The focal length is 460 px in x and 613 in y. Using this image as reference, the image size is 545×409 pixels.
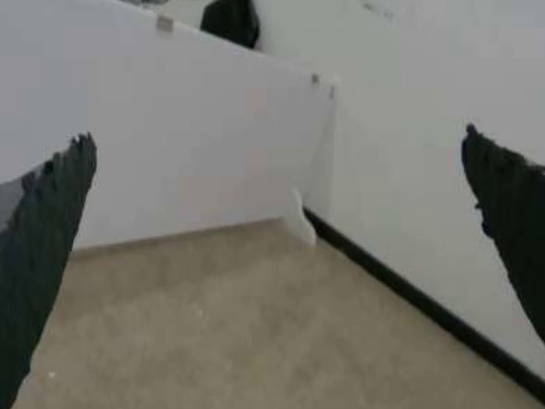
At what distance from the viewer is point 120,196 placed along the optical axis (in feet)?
3.165

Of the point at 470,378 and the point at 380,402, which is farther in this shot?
the point at 470,378

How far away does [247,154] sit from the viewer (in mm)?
1300

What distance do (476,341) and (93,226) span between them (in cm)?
113.3

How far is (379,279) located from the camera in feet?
5.146

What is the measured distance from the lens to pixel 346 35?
5.318 ft

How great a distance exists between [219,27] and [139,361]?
1.275 meters

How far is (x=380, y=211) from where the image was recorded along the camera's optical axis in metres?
1.562

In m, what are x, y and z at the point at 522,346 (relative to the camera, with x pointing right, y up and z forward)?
(0.715, -0.302, 1.373)

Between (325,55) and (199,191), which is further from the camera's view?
(325,55)

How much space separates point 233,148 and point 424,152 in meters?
0.653

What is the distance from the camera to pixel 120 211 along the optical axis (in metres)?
0.980

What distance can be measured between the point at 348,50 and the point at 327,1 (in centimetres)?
16.7

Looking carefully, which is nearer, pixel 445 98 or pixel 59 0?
pixel 59 0

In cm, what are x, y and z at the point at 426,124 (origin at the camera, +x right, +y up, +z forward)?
(49.9, 19.9, 149.5)

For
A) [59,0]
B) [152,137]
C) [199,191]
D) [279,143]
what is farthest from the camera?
[279,143]

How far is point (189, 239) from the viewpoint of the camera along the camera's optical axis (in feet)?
4.020

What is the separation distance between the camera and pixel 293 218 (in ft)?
5.195

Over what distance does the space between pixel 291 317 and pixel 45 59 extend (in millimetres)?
707

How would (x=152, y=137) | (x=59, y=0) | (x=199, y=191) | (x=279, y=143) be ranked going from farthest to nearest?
(x=279, y=143), (x=199, y=191), (x=152, y=137), (x=59, y=0)

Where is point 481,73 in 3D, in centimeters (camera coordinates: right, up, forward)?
(64.2, 30.5, 141.5)

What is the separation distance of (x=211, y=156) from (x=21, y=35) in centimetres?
55.3

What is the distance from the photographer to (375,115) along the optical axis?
157.3 centimetres
